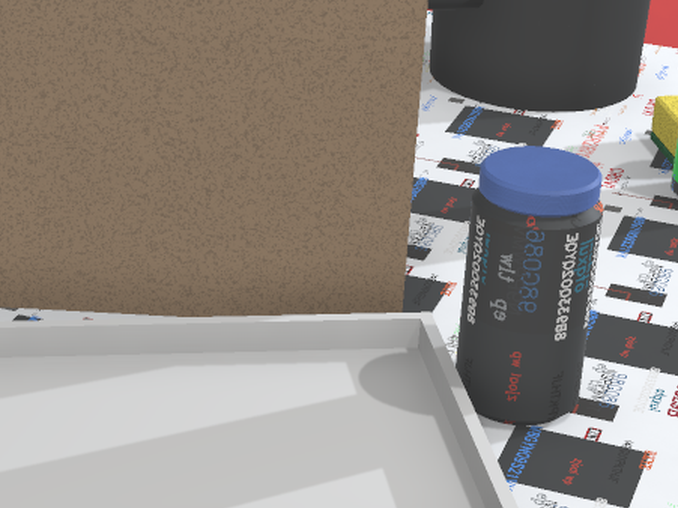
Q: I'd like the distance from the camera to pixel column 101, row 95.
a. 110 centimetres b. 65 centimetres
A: a
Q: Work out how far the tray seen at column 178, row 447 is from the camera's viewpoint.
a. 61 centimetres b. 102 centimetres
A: b
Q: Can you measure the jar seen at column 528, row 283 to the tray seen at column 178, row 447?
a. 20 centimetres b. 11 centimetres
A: a
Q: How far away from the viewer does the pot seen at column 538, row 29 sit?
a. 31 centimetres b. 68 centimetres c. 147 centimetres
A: c
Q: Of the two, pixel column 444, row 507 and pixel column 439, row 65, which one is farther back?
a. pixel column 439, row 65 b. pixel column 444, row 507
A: a
